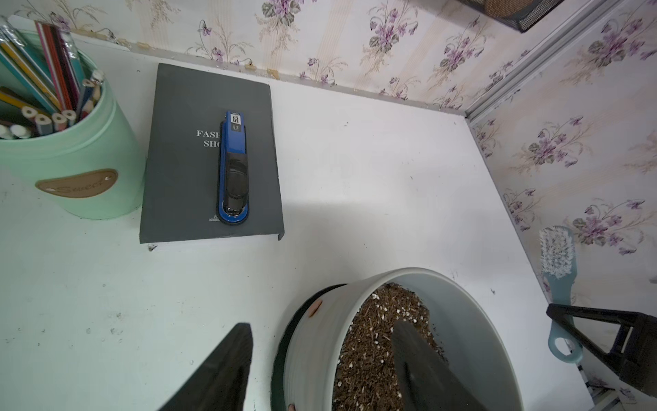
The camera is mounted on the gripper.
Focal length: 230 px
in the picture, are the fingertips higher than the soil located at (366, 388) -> Yes
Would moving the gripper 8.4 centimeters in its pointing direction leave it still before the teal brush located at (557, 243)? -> Yes
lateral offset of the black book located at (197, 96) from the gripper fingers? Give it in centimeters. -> left by 19.8
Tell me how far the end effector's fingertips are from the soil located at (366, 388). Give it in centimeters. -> 19.8
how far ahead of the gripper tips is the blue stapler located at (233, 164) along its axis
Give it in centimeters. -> 20.8
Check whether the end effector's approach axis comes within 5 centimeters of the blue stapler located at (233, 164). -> No
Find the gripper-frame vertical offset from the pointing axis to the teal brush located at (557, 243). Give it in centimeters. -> down by 9.8
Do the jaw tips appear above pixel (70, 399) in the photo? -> Yes
